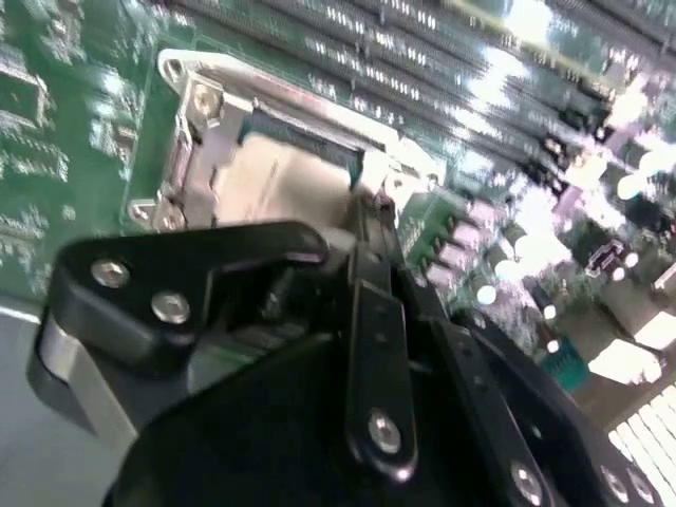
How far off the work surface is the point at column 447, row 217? 0.000 meters
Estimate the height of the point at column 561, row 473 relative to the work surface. 0.093 meters
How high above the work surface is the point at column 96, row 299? 0.080 meters
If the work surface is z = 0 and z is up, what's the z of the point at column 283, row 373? 0.084 meters
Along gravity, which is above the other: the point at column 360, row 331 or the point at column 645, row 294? The point at column 360, row 331
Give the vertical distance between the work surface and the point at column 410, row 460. 0.101 meters
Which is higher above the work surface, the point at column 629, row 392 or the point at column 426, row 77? The point at column 629, row 392
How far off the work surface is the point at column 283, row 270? 0.048 meters
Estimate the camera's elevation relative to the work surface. 0.135 meters
